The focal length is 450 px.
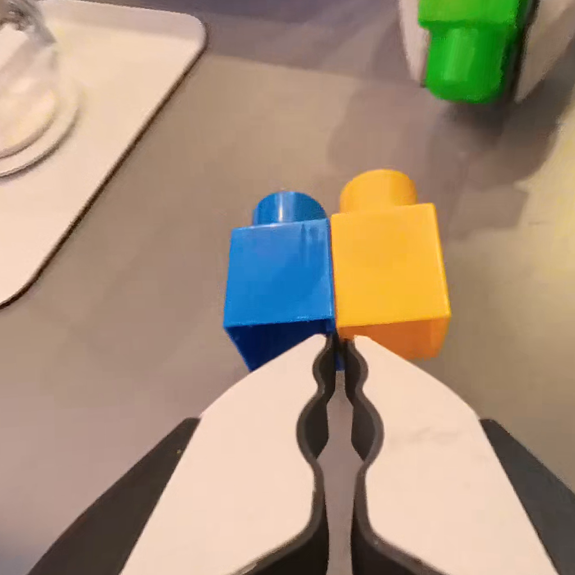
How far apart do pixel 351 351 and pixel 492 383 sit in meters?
0.078

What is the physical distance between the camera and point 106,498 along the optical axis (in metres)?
0.075

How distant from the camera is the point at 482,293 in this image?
18.2 cm

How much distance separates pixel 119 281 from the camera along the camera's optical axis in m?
0.241

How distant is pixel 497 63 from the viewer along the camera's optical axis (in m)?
0.171

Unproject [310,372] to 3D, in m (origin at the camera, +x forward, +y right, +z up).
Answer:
(0.106, 0.006, -0.021)

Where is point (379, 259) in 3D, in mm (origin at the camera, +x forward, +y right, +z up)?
(131, 27, 6)

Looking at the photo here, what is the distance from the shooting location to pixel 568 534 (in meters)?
0.059

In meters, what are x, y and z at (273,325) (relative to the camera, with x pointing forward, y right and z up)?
(0.129, -0.003, -0.012)

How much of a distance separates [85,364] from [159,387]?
4.2 cm

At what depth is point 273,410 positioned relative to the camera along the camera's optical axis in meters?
0.094

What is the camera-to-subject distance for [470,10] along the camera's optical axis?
16.1cm

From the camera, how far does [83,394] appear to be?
210 mm

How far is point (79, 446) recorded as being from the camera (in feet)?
0.644
